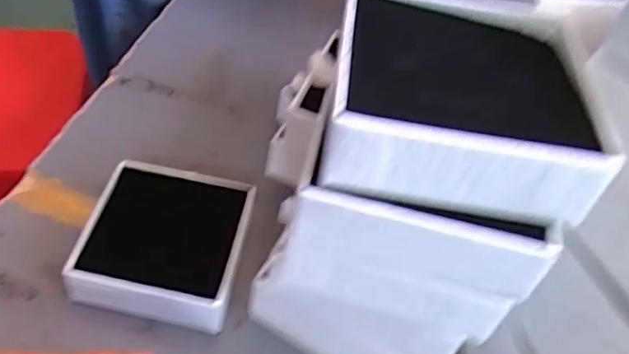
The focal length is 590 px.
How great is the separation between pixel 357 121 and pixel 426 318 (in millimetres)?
99

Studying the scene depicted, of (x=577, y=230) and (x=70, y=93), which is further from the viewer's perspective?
(x=70, y=93)

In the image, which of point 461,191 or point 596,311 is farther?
point 596,311

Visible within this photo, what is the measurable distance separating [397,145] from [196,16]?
0.416m

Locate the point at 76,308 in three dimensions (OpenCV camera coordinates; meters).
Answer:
(-0.138, 0.076, 0.334)

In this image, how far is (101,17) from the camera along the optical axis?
62.8cm

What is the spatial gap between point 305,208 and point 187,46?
1.144 feet

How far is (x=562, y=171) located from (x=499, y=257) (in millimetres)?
36

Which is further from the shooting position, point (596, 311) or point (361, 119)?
point (596, 311)

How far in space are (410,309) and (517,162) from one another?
0.081 meters

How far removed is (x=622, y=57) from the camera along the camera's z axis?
224 mm

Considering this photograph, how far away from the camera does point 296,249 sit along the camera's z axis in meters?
0.232

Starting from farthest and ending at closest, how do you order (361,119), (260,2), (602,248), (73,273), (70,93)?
(70,93)
(260,2)
(73,273)
(602,248)
(361,119)

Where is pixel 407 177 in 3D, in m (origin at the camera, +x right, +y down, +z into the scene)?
(0.030, 0.000, 0.201)

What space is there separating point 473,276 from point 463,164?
0.048m

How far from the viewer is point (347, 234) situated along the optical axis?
8.55 inches

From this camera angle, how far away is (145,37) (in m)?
0.518

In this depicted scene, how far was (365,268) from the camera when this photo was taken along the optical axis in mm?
231

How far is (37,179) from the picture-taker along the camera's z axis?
0.389 meters

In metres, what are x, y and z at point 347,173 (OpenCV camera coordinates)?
(0.011, -0.001, 0.203)

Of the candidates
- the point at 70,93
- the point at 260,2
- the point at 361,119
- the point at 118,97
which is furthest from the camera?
the point at 70,93

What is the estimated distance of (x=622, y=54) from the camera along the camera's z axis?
225mm

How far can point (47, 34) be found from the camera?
2.855ft
